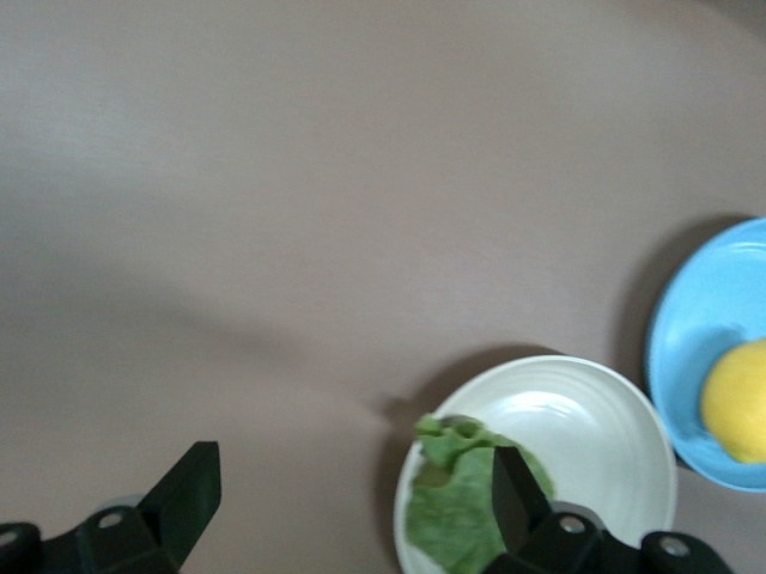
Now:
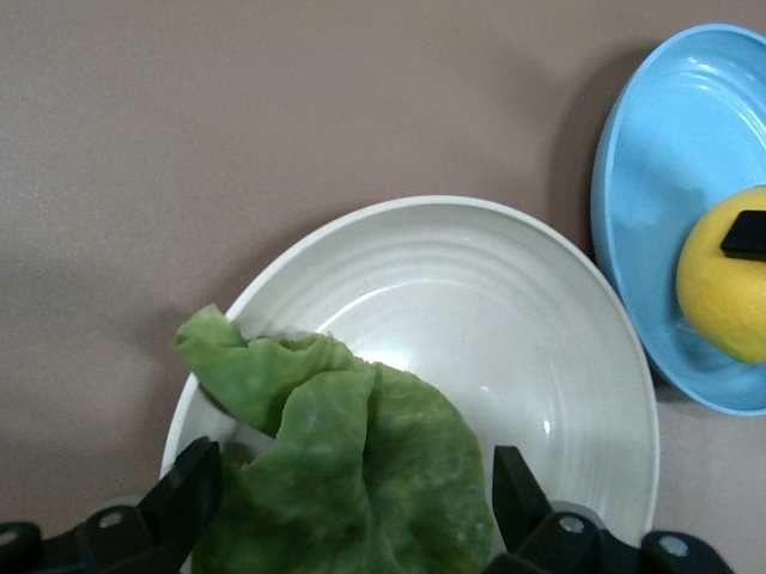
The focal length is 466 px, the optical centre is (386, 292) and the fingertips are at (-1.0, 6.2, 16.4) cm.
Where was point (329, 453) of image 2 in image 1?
[475, 485]
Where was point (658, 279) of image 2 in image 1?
[690, 390]
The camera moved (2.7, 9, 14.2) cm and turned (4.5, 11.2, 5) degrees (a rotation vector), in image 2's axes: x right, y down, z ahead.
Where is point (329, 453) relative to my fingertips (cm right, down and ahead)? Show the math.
Same point in image 1: (475, 485)
Lens distortion: small
Corrected for the turn = (475, 485) rotated by (-4.5, -11.2, -5) degrees = (403, 520)
Disparity in x = 403 - 329 = 74 px
Pixels from centre = 403 - 386 = 17 px
Depth = (focal length · move right - pixels from centre · move ahead) / disparity = (466 · 2.7 - 17 · 14.2) / 74 = (1258.2 - 241.4) / 74 = 1016.8 / 74 = 13.7 cm
Right of the camera = (x - centre x) · depth / focal length = (329 - 386) · 13.7 / 466 = -1.7 cm
Down from the camera = (y - centre y) · depth / focal length = (453 - 292) · 13.7 / 466 = 4.7 cm
Offset = (right, down, depth) - fingertips = (-1.7, 4.7, 13.7) - (-1.0, 6.2, 16.4) = (-0.7, -1.5, -2.7) cm
Would closing now pinch that exact spot? maybe
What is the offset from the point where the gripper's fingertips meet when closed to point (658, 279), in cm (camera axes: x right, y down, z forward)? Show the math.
Same point in image 1: (690, 390)
Lens distortion: small
Corrected for the turn = (690, 390) rotated by (-4.5, -11.2, -5) degrees = (585, 396)
Disparity in y = 396 - 279 = 117 px
Pixels from centre = 396 - 292 = 104 px
Depth = (focal length · move down - pixels from centre · move ahead) / disparity = (466 · 9 - 104 · 14.2) / 117 = (4194 - 1476.8) / 117 = 2717.2 / 117 = 23.2 cm
Right of the camera ≈ 13.7 cm
Down from the camera ≈ -0.7 cm
Offset = (right, down, depth) - fingertips = (13.7, -0.7, 23.2) - (-1.0, 6.2, 16.4) = (14.7, -6.9, 6.8) cm
Would closing now pinch that exact spot? no
